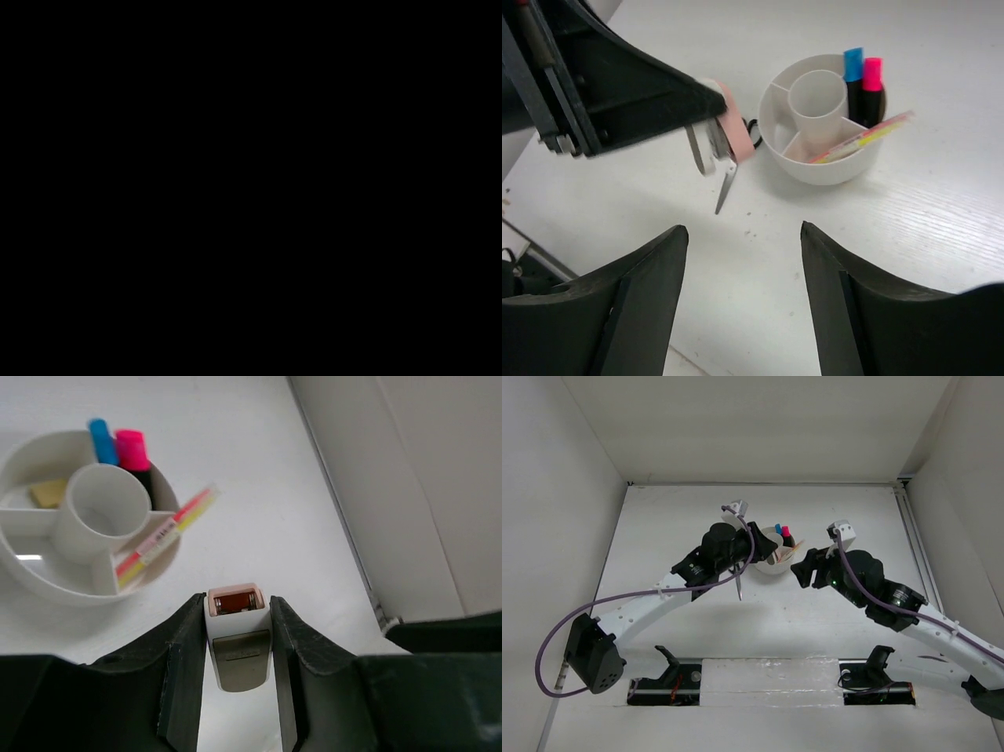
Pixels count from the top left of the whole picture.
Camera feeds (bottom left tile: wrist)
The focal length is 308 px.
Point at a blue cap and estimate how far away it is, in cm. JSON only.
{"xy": [100, 435], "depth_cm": 25.4}
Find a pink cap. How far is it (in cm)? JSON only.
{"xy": [131, 446], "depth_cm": 27.2}
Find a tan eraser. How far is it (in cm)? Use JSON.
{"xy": [49, 492], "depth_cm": 28.3}
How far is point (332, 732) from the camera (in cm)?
5.3
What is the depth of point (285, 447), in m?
0.600
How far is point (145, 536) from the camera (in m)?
0.301
